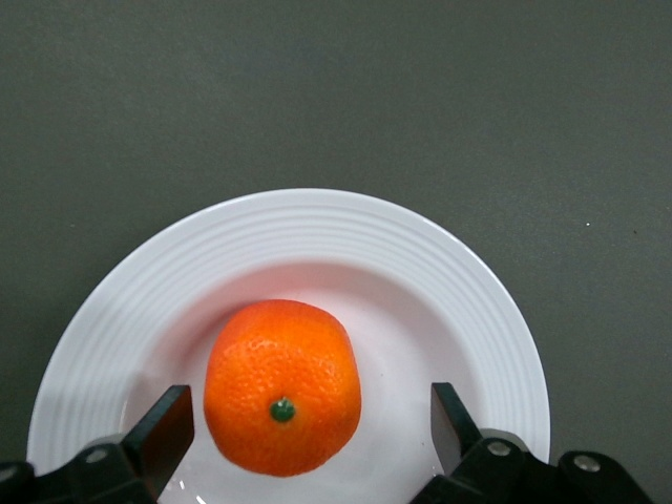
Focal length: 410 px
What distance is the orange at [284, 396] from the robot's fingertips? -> 1.3 inches away.
